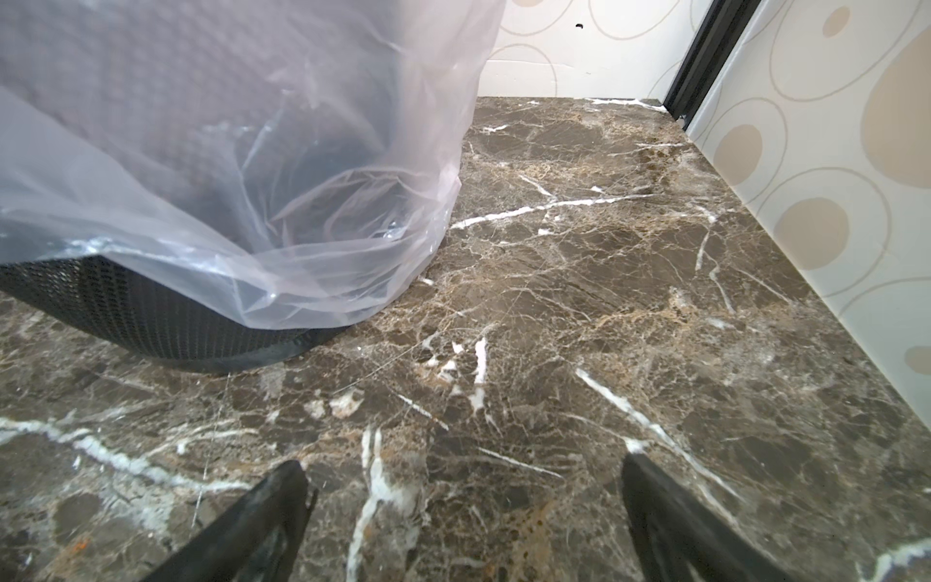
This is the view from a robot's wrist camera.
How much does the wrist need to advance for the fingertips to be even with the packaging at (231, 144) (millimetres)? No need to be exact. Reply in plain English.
Moving straight along its axis, the tool tip reaches the level of the packaging at (231, 144) after 23 mm.

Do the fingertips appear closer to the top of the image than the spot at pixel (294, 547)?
Yes.

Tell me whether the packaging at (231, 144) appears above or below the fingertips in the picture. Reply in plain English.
The packaging at (231, 144) appears above the fingertips in the picture.

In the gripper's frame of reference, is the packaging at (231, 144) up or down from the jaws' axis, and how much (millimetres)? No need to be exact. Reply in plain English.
For the arm to point straight at the packaging at (231, 144), its up/down shift in the gripper frame is 82 mm up.

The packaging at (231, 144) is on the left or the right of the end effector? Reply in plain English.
In this image, the packaging at (231, 144) sits on the gripper's left.

